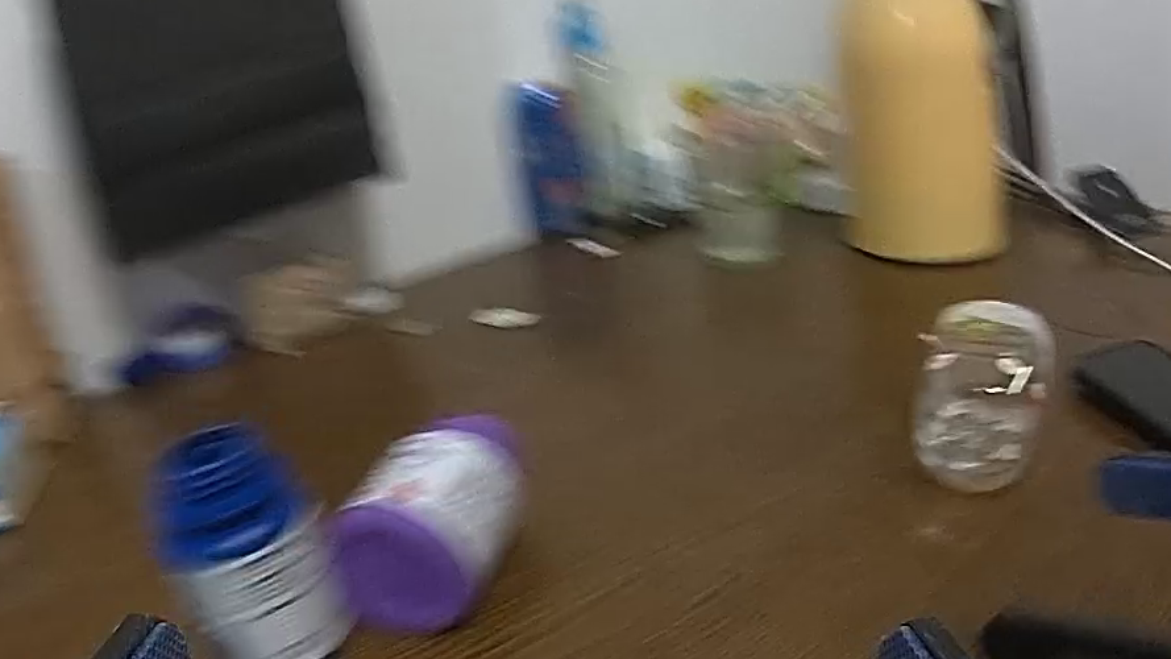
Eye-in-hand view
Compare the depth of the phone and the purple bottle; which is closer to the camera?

The purple bottle is nearer.

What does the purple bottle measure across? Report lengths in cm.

Approximately 6.4 cm.

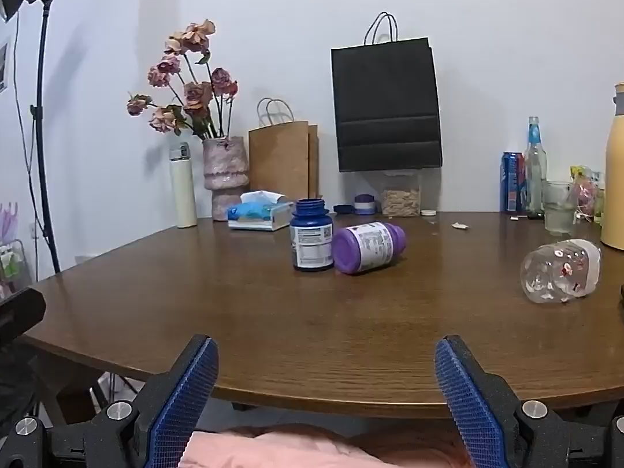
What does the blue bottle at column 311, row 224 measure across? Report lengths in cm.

Approximately 5.8 cm.

